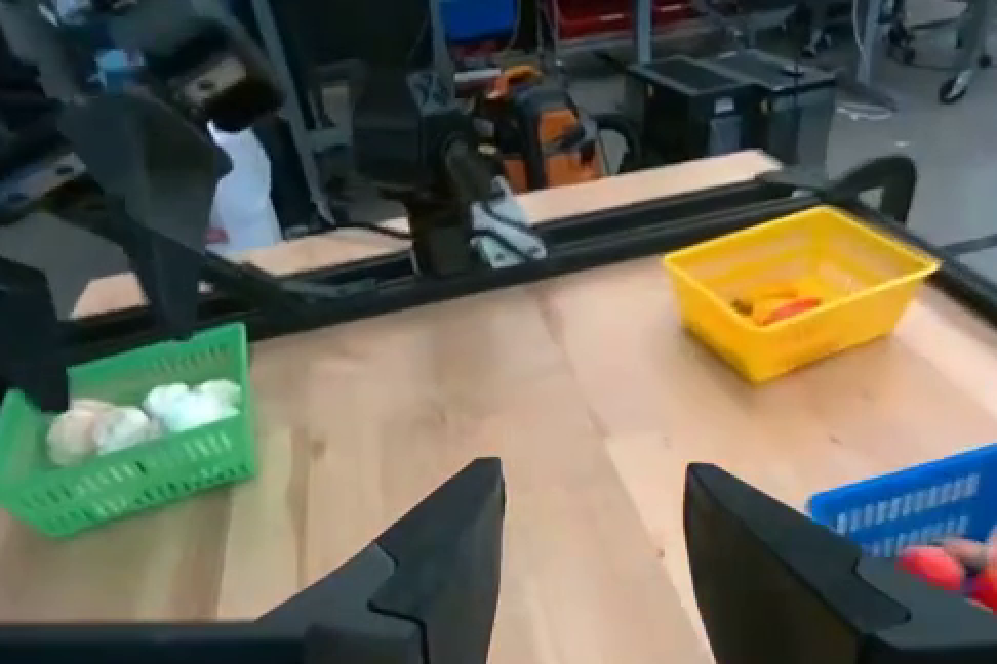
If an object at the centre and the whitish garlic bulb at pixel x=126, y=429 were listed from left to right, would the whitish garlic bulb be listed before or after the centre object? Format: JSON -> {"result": "before"}
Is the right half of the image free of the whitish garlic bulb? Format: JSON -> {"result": "yes"}
